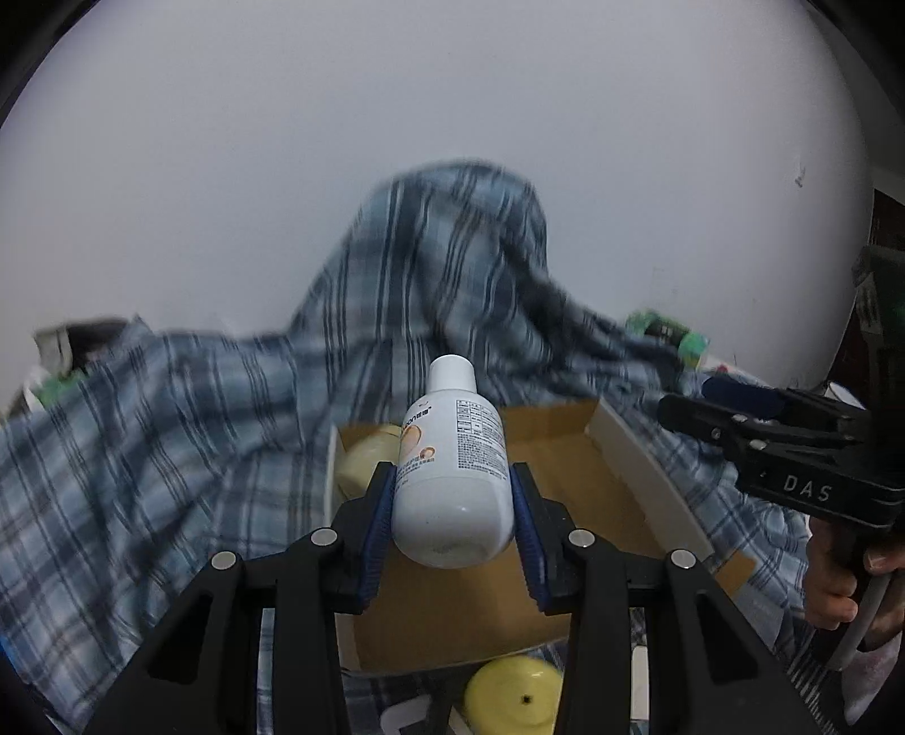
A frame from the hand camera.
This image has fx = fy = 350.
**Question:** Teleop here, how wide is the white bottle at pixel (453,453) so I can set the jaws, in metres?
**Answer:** about 0.036 m

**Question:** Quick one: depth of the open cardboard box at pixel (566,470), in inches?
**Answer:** about 11.2 in

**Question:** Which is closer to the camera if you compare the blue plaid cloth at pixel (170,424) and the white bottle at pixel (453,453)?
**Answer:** the white bottle

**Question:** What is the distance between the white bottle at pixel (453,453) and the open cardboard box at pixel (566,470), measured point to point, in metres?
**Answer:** about 0.215 m

